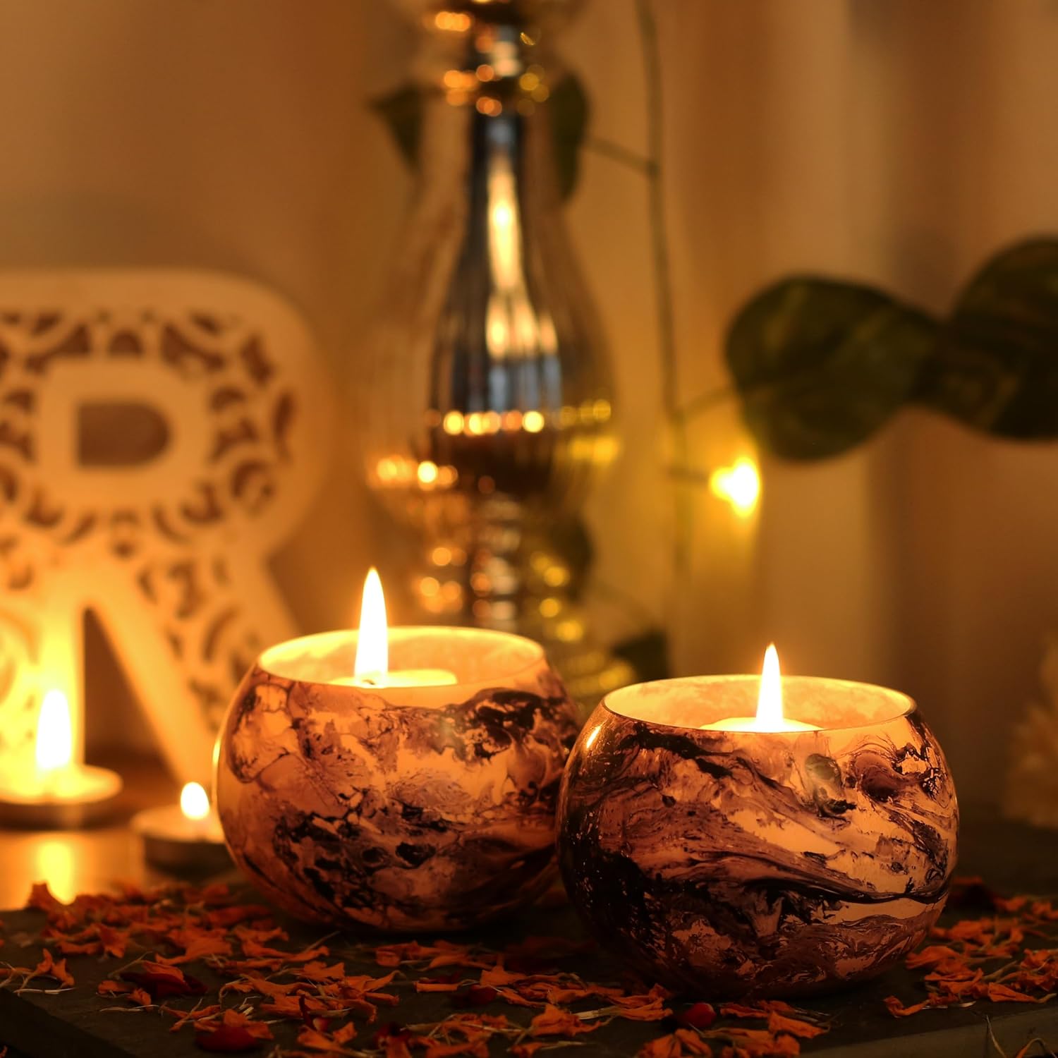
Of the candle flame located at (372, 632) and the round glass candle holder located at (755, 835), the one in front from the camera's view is the round glass candle holder.
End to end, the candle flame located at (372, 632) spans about 3 centimetres.
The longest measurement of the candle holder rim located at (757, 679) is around 8 centimetres.
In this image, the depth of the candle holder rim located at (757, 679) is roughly 62 centimetres.
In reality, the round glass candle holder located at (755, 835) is 9 centimetres wide.
